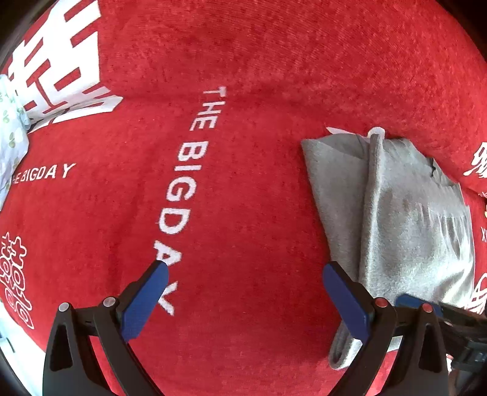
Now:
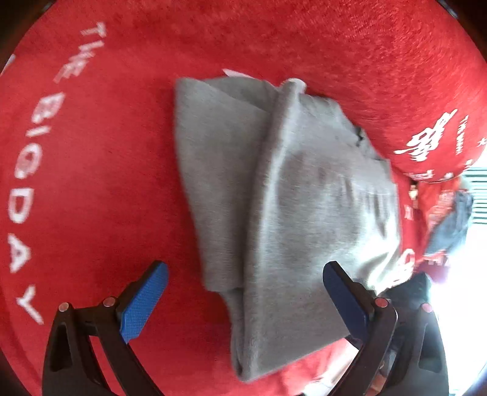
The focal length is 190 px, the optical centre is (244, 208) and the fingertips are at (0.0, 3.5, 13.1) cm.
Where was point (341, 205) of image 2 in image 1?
[421, 227]
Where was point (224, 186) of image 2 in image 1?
[345, 215]
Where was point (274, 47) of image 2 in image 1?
[358, 106]
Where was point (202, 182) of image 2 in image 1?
[332, 212]
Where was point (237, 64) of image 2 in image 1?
[334, 121]
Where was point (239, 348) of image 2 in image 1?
[342, 340]
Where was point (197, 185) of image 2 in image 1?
[329, 214]
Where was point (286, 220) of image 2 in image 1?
[384, 239]
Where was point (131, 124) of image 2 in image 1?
[274, 171]
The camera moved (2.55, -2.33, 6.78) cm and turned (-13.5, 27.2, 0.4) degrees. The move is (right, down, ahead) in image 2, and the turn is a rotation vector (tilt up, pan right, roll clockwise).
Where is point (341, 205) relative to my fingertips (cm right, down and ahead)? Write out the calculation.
In image 1: (421, 227)
Lens distortion: too large to triangulate
Depth ≈ 19.1 cm
Right of the camera ≈ 10.7 cm
Down from the camera ≈ -0.4 cm
Offset = (right, down, depth) - fingertips = (10.7, -0.4, 19.1) - (0.0, 3.5, 13.1) = (10.7, -3.9, 6.0) cm
Is that point where the fingertips would close? no
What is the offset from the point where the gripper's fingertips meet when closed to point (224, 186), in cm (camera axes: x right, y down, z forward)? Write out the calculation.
In image 1: (345, 215)
Lens distortion: too large to triangulate
Depth ≈ 14.1 cm
Right of the camera = (x - centre x) × depth / focal length = (224 - 244) × 14.1 / 190 = -1.5 cm
Down from the camera = (y - centre y) × depth / focal length = (186 - 208) × 14.1 / 190 = -1.6 cm
Offset = (right, down, depth) - fingertips = (-1.5, -1.6, 14.1) - (0.0, 3.5, 13.1) = (-1.5, -5.1, 1.0) cm
Is that point where the fingertips would close? no
